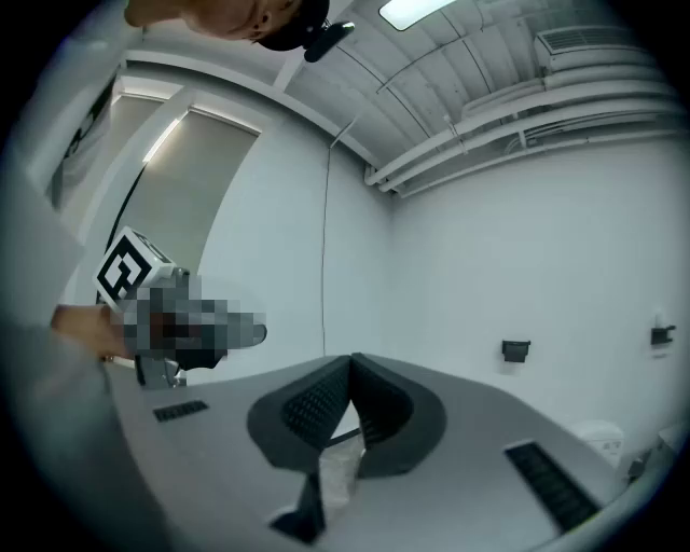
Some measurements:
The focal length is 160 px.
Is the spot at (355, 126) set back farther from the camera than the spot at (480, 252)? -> yes
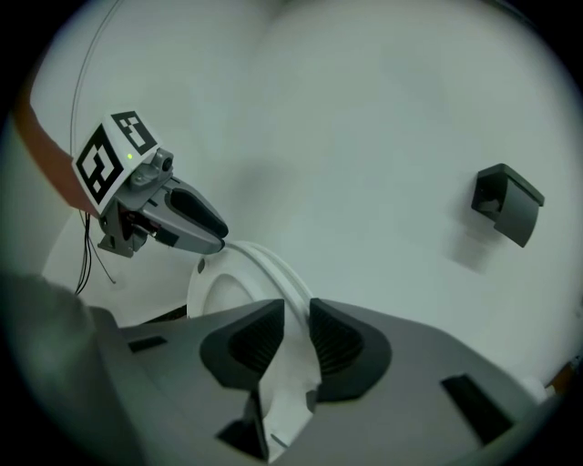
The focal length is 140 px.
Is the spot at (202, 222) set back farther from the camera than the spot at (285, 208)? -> no
